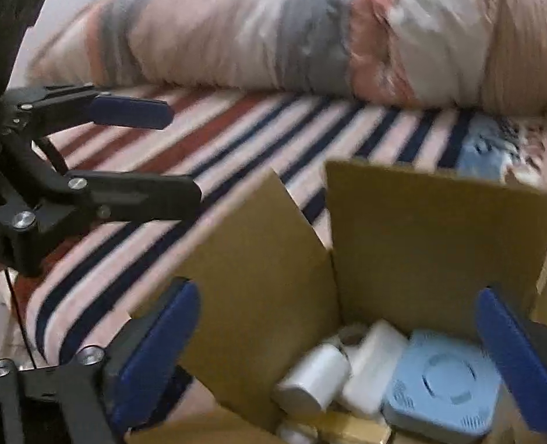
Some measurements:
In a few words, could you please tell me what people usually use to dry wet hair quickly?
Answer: A hair dryer
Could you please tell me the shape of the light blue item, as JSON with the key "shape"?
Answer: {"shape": "rounded square"}
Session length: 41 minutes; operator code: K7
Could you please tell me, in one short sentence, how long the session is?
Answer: The session is 41 minutes long.
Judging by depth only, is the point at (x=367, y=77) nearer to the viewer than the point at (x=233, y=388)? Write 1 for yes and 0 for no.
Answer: 0
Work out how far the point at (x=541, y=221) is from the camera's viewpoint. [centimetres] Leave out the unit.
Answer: 15.7
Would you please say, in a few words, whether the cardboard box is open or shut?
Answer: It is open
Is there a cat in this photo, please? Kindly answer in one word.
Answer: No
